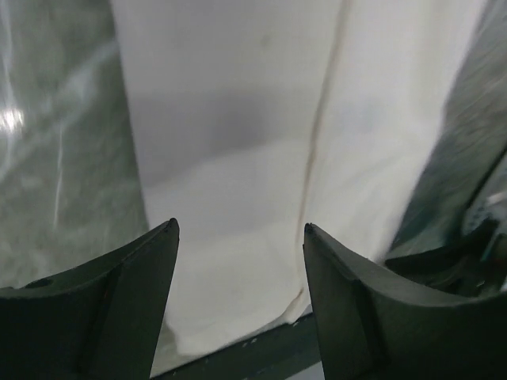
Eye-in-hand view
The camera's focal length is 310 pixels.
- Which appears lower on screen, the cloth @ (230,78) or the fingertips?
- The fingertips.
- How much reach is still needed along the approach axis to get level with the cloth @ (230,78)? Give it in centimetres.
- 7.3 centimetres.
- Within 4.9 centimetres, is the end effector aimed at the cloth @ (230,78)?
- Yep.
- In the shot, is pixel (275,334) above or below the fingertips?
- Below.
